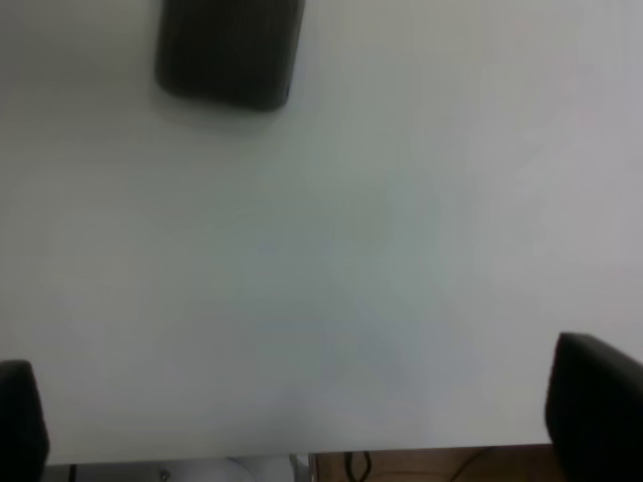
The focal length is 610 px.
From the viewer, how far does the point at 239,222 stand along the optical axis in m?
0.28

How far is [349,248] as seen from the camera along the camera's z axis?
0.922ft

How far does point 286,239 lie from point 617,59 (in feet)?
0.53

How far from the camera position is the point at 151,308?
0.29 metres

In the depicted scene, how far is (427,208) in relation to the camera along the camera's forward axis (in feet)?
0.91

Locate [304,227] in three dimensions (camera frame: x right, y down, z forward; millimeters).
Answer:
(-10, -12, 279)

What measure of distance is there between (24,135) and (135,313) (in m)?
0.09

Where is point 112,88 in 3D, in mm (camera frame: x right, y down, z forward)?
(-92, -70, 265)

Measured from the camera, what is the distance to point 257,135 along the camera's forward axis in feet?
0.88

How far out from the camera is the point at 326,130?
10.64 inches

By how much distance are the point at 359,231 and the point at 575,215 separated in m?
0.10

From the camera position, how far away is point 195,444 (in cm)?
30.7

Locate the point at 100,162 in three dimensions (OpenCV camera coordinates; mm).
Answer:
(-99, -40, 272)

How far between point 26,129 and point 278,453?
191 mm

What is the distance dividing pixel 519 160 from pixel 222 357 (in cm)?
16.4

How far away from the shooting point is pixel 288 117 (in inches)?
10.53

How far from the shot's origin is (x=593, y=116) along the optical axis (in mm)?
267

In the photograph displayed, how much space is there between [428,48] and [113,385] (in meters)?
0.21
